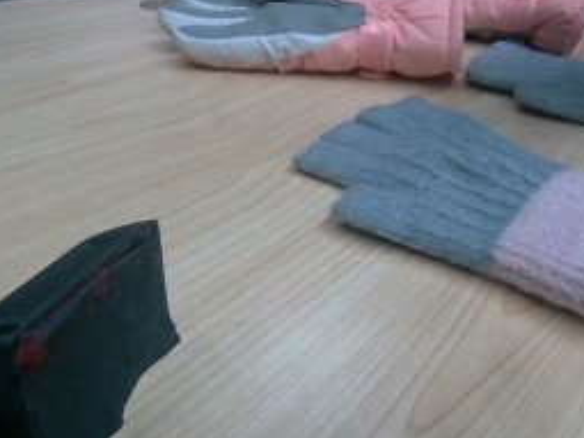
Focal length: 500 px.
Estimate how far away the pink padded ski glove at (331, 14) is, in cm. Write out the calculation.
True size ~ 20.1 cm
Edge pixels: (161, 8), (461, 20)
Apparent size = sqrt((461 - 161)**2 + (20 - 8)**2) = 300 px
Depth = focal length * true size / apparent size = 500 * 20.1 / 300 = 33.5 cm
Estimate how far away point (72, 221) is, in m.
0.20
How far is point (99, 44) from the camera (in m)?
0.35
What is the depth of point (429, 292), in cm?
17.9
